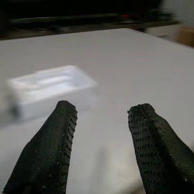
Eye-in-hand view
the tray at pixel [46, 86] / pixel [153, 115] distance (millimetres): 280
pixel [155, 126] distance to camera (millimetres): 74
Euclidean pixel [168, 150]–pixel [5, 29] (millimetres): 1174
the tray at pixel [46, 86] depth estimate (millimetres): 329
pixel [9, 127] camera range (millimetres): 250
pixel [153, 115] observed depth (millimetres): 79
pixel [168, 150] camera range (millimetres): 65
